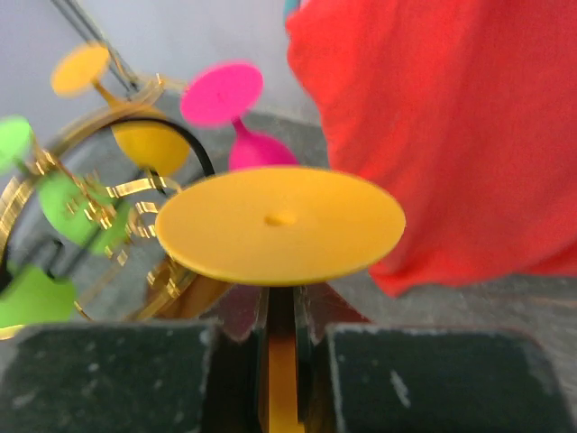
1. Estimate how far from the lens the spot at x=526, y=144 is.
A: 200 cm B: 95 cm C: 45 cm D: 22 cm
D
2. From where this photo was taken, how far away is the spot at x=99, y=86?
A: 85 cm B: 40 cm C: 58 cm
B
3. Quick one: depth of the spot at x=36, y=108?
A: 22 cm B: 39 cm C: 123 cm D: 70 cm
D
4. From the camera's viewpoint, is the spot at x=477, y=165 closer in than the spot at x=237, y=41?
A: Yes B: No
A
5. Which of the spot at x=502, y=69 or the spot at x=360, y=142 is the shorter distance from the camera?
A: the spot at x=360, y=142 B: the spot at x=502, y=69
B
